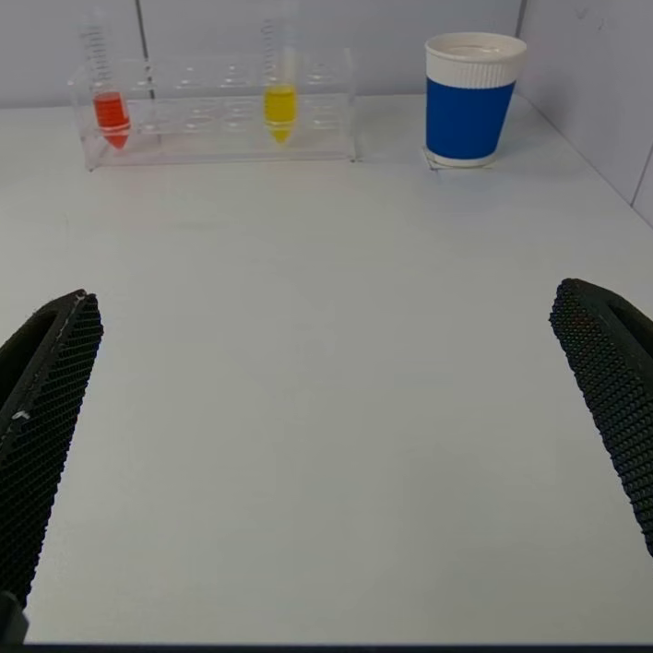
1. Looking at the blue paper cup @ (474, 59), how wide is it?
6.3 cm
